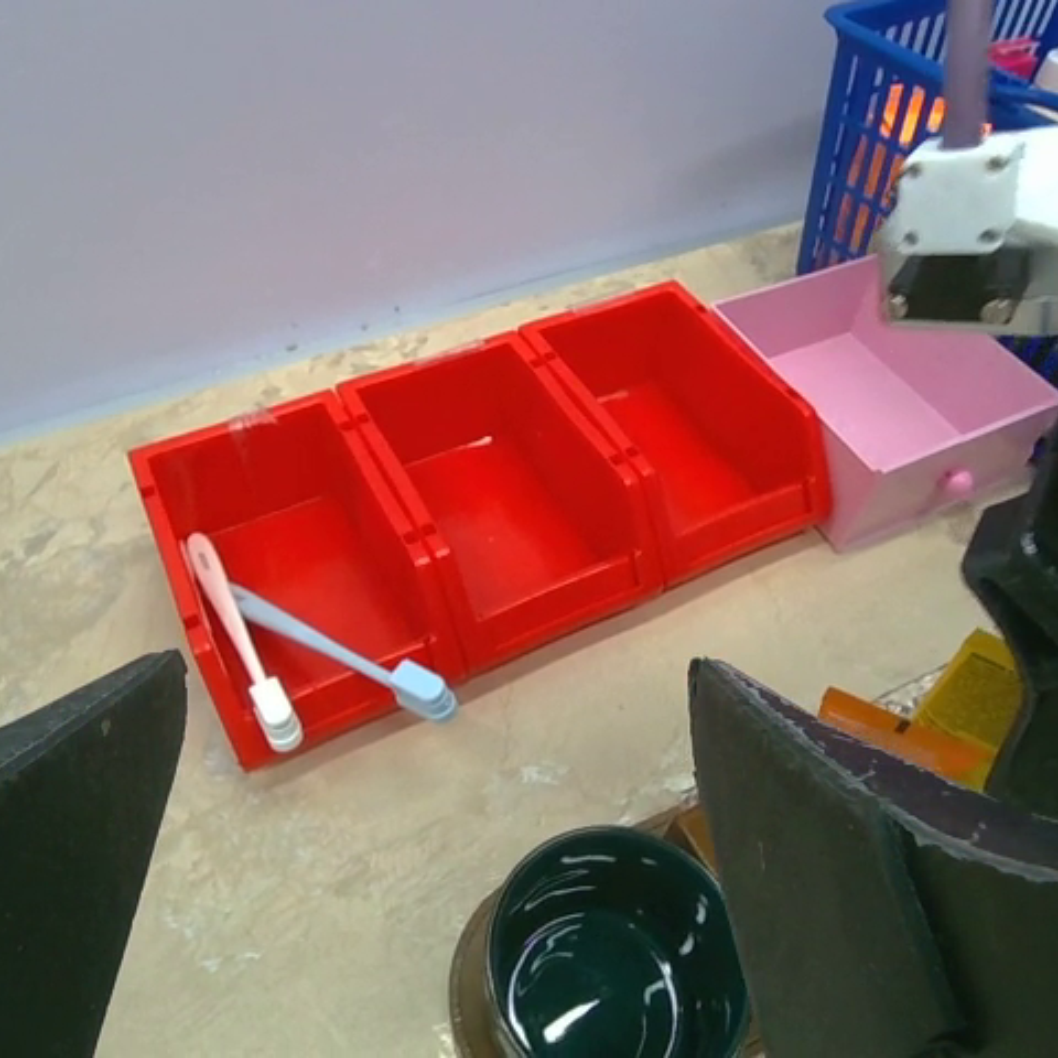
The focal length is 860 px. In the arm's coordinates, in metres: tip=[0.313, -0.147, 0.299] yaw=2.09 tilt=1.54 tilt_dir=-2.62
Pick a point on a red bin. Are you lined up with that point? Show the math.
Red bin: at (424, 380)
Where the gripper would land if lowered vertically: (465, 1002)
Offset right in the picture: about -0.027 m
Offset up in the picture: about 0.330 m
Picture right, in the arm's axes = (cos(yaw), sin(yaw)) = (cos(2.09), sin(2.09)) = (-0.496, 0.868)
Picture up, in the arm's axes = (-sin(yaw), cos(yaw)) = (-0.868, -0.496)
Move = offset right * picture right + offset up * picture up = -0.027 * (-0.496, 0.868) + 0.330 * (-0.868, -0.496) = (-0.273, -0.187) m
New position = tip + move = (0.313, -0.147) + (-0.273, -0.187) = (0.040, -0.334) m
Length of the move = sqrt((-0.273)^2 + (-0.187)^2) = 0.331 m
Lined up (within 0.02 m)? 0.331 >= 0.02, so no
